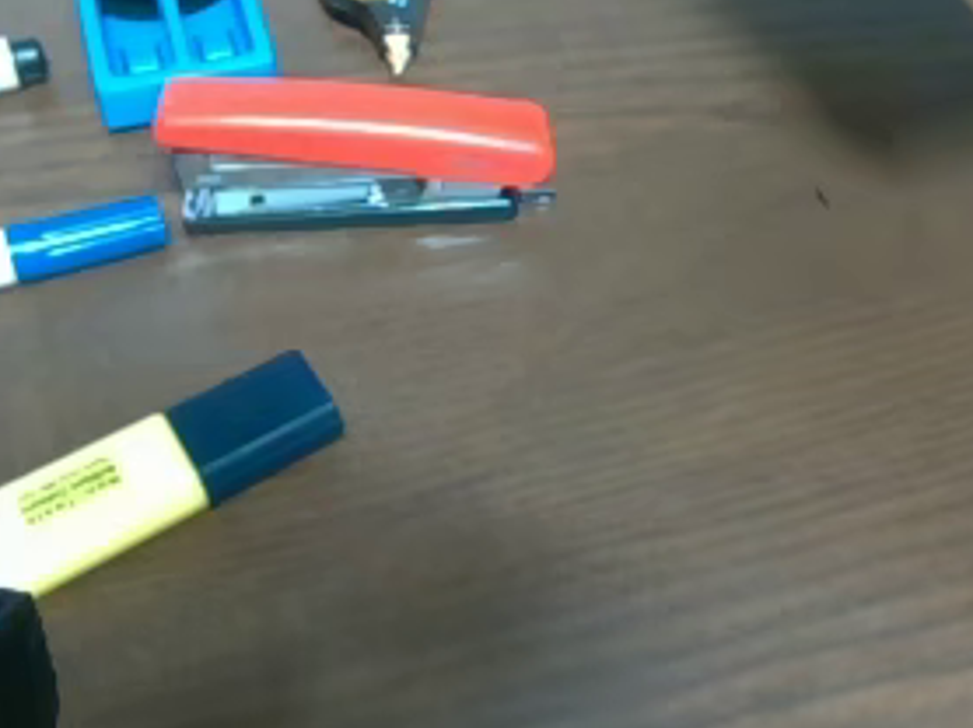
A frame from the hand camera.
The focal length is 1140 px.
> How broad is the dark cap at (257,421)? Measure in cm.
2.2 cm
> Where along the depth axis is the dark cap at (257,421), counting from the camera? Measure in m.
Its depth is about 0.252 m.
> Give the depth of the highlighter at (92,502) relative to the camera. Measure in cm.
It's roughly 23.6 cm from the lens.
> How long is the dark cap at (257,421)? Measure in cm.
close to 3.2 cm
